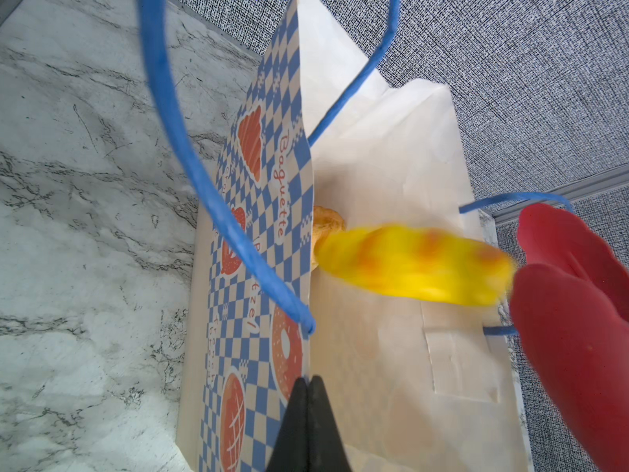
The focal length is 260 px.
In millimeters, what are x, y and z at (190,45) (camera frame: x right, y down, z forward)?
(-195, -278, 405)

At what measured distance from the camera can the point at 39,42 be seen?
288 mm

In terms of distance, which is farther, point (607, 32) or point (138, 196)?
point (607, 32)

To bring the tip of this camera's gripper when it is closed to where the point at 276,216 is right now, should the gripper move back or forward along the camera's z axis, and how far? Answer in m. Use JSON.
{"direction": "forward", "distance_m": 0.020}

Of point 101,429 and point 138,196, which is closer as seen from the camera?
point 101,429

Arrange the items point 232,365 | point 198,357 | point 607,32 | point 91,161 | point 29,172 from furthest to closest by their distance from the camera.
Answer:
point 607,32 > point 91,161 > point 29,172 > point 198,357 > point 232,365

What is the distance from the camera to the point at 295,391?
82 mm

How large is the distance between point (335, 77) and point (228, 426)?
22.6 centimetres

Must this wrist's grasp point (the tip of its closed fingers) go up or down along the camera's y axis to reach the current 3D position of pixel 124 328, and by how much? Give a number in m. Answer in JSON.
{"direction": "down", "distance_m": 0.039}

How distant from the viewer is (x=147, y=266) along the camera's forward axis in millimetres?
293

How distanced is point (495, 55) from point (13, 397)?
0.76 meters

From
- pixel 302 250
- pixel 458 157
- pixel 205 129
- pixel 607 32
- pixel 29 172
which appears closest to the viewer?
pixel 302 250

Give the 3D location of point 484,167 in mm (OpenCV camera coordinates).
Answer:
(434, -163, 701)

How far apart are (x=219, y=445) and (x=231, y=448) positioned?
2.3 cm

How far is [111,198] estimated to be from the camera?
289mm

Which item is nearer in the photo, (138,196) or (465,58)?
(138,196)

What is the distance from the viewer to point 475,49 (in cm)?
47.6

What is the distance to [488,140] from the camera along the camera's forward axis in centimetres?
63.0

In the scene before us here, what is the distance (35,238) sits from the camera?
0.24m

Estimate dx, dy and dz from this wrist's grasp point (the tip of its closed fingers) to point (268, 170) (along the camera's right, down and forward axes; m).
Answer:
(-0.017, -0.082, 0.034)

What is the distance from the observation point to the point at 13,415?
0.21m

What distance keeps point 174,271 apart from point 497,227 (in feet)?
3.02

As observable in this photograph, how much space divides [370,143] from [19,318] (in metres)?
0.35

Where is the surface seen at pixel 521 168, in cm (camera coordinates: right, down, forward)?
(52.1, -15.9, 69.5)

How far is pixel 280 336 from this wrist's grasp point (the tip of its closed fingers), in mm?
19

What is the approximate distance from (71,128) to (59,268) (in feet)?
0.49

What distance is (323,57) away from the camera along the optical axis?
0.571 ft
